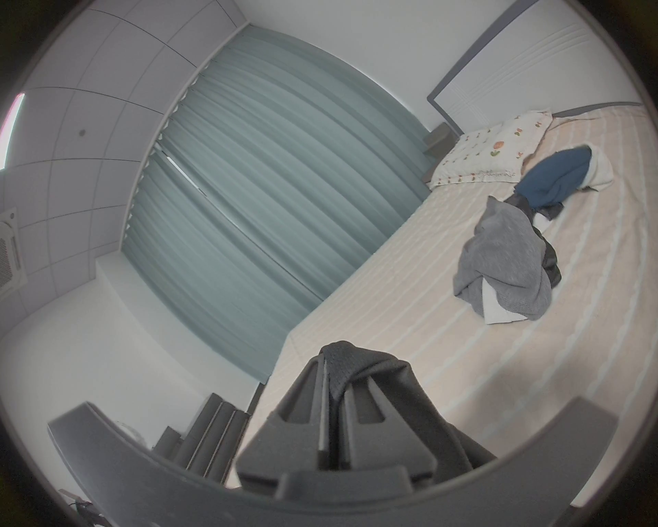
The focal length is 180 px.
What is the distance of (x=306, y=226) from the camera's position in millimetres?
1412

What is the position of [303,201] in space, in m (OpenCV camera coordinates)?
(-0.197, -0.492, 1.355)

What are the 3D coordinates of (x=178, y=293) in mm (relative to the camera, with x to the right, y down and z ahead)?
(-1823, 360, 1735)

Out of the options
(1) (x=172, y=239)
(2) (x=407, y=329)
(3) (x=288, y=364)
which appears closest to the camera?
(2) (x=407, y=329)

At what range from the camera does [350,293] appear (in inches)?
38.71

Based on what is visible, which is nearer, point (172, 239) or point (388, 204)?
point (388, 204)

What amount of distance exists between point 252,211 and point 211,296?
3.466ft

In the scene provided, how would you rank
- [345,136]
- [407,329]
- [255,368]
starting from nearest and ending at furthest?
[407,329], [345,136], [255,368]

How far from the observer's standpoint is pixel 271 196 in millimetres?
1357

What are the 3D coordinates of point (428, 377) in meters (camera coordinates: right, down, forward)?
(0.204, 0.230, 0.291)

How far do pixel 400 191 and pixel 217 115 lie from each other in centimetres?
178.1

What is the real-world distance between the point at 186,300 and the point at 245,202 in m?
1.44

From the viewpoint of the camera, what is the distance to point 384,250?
1.03 metres

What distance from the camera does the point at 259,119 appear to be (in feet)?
3.83

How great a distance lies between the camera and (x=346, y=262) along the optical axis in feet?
4.84

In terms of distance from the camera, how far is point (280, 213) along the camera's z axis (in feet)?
4.57

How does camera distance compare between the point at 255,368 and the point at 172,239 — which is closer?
the point at 172,239

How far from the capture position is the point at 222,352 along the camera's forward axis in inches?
76.98

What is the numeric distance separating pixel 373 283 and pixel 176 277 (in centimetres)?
215.5

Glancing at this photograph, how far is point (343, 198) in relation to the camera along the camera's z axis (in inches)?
52.33

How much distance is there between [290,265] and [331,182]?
76.4 cm

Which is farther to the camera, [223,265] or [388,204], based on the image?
[223,265]

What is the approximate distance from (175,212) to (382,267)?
201.5 cm
